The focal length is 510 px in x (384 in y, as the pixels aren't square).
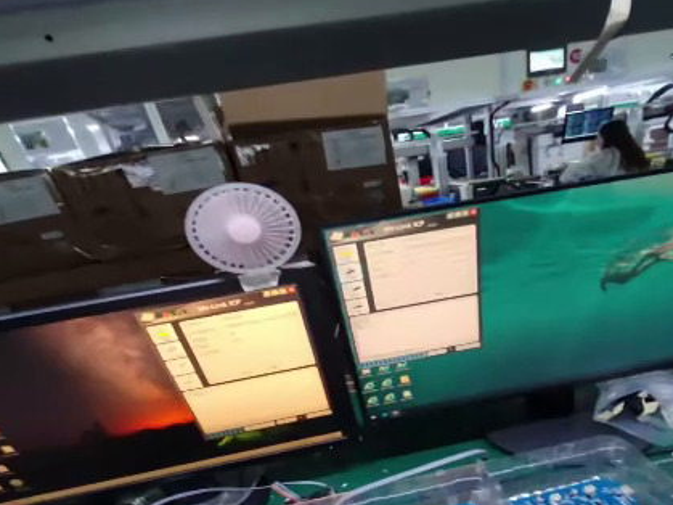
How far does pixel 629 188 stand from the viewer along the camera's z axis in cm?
52.9

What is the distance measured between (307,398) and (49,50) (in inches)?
17.18

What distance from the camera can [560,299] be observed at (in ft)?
1.83

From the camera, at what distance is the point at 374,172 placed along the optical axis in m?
0.93

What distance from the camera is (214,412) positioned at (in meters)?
0.51

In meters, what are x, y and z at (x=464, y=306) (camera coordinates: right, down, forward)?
(0.133, 0.073, 0.533)

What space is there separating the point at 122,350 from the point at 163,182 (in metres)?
0.45

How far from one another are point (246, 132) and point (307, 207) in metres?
0.16

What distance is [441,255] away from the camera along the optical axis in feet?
1.68

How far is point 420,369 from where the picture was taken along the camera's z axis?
0.55 m

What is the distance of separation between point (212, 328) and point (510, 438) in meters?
0.42

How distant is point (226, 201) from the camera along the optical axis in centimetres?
45.3

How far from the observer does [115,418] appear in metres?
0.49

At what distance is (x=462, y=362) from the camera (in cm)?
56.0

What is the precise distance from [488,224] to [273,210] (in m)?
0.20

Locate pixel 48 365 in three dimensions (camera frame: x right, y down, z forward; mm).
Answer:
(-270, 135, 463)

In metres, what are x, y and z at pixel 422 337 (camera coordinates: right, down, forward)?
(0.091, 0.116, 0.537)
